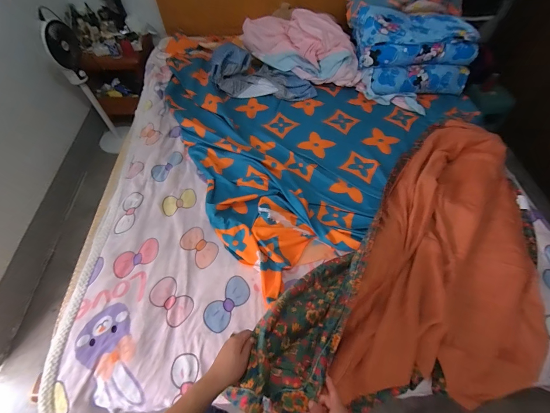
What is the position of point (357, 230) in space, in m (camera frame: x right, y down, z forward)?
(0.308, 0.090, 0.952)

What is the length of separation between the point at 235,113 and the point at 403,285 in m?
1.12

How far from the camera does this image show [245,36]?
5.140 feet

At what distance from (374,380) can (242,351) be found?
43.4 centimetres

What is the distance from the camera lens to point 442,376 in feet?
2.22

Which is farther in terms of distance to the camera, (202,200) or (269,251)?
(202,200)

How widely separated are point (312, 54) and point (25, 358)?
2.17 m

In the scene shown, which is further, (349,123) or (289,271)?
(349,123)

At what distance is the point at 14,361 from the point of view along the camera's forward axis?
125.7cm

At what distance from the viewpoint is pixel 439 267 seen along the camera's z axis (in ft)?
2.67

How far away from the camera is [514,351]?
72.6 cm

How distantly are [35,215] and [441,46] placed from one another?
2.36 metres

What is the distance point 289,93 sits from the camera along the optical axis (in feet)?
4.66

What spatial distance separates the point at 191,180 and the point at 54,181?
3.810 feet

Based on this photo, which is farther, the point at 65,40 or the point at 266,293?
the point at 65,40

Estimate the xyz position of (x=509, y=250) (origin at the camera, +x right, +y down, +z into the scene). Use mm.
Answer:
(791, 147, 858)

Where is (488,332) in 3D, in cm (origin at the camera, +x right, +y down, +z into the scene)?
(62.7, 37.1, 74.8)

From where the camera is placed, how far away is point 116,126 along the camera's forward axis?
2.08 meters

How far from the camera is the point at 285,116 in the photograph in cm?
135.4

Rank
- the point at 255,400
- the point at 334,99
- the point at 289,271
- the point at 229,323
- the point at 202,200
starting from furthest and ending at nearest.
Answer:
the point at 334,99 → the point at 202,200 → the point at 289,271 → the point at 229,323 → the point at 255,400

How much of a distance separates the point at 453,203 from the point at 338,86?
926mm

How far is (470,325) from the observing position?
772 mm

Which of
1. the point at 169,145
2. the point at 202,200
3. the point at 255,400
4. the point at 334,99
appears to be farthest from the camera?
the point at 334,99
